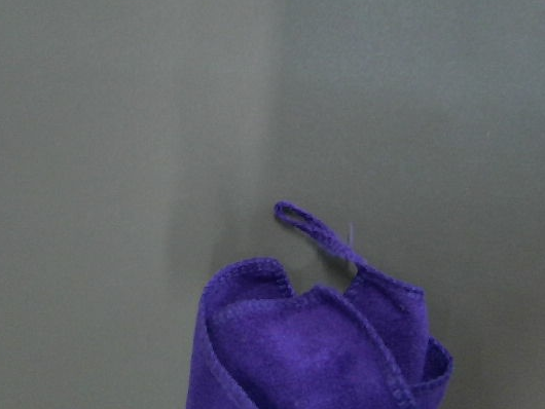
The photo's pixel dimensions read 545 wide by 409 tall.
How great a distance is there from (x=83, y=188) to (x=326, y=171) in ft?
0.393

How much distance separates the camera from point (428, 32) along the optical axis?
0.210m

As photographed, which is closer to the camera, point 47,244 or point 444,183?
point 444,183

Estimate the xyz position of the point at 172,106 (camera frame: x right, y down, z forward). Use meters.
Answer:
(-0.048, -0.047, 0.230)

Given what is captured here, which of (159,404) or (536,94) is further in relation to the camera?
(159,404)

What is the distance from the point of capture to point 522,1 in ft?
0.666

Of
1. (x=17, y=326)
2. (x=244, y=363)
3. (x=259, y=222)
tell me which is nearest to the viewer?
(x=244, y=363)

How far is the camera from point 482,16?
20.6cm

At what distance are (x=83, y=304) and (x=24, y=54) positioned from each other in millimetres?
129

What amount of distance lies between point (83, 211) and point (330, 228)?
122mm

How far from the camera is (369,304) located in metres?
0.199

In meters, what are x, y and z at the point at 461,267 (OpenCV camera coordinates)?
(0.084, 0.028, 0.209)

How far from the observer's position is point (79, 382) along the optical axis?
24.1cm

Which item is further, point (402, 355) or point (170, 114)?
point (170, 114)

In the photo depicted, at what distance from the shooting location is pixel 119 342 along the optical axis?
237 mm

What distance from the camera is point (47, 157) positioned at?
0.240 m

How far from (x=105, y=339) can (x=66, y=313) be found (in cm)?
2.4

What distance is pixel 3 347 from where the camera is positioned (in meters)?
0.247

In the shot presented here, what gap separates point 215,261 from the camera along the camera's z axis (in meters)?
0.227

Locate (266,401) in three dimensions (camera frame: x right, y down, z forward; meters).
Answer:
(-0.002, 0.068, 0.164)

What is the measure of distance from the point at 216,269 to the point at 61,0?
154 mm

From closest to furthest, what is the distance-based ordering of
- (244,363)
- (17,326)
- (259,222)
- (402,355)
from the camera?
1. (244,363)
2. (402,355)
3. (259,222)
4. (17,326)

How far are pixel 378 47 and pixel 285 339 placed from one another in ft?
0.439
